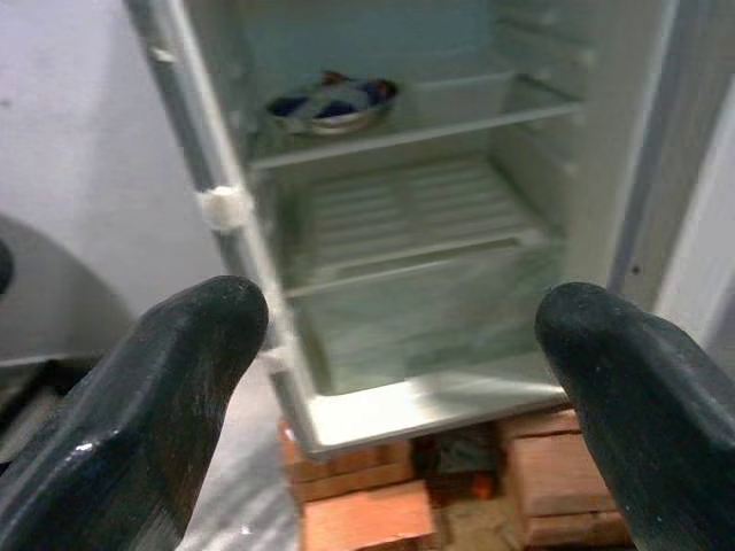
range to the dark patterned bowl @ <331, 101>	54.3 centimetres.
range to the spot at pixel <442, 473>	84.0 centimetres.
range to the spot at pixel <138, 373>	6.2 centimetres.
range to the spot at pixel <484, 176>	73.8 centimetres.
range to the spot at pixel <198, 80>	37.1 centimetres.
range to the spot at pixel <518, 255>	60.3 centimetres.
